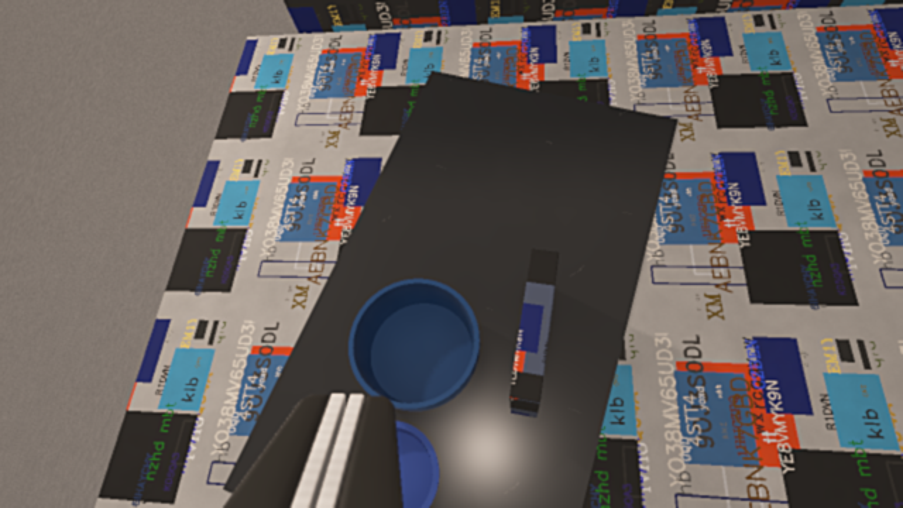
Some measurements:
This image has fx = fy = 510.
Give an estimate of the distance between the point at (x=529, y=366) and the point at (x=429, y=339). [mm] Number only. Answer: 106
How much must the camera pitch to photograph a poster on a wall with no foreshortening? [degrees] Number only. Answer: 64
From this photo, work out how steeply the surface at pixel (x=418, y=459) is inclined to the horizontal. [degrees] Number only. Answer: 0
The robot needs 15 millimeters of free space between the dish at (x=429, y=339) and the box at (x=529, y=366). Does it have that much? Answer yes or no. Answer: Yes.
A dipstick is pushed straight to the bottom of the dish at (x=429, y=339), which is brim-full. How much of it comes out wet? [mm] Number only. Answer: 34
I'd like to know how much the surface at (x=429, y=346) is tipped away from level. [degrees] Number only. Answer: 0
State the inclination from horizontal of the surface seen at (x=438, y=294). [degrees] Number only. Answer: 83
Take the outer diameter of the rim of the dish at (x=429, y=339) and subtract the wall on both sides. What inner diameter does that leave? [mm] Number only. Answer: 91
